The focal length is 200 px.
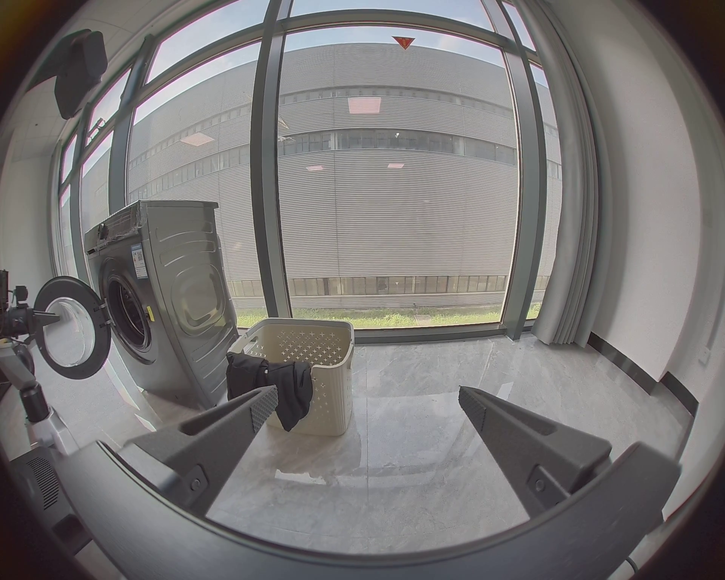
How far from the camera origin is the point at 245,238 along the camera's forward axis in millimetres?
1011

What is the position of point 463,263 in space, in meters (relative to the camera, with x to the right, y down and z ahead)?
(0.595, -0.154, 1.075)

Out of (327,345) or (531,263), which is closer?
(327,345)

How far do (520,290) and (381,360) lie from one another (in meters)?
0.95

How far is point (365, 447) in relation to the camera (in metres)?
0.56

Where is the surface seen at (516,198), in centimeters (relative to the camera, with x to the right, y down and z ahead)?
(93.5, -55.2, 93.3)

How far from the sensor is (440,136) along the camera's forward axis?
0.83 metres

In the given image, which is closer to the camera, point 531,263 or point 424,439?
point 424,439

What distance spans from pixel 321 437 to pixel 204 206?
101.6cm

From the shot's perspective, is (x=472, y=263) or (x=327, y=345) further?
(x=472, y=263)

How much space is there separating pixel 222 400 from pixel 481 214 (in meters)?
1.63

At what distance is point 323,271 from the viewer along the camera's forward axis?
1.09m

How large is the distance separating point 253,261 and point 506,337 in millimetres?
1680

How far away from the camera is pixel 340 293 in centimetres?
113.3

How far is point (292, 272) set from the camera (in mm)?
1087

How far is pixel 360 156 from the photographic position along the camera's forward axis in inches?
34.36

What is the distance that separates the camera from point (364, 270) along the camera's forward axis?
1086 millimetres
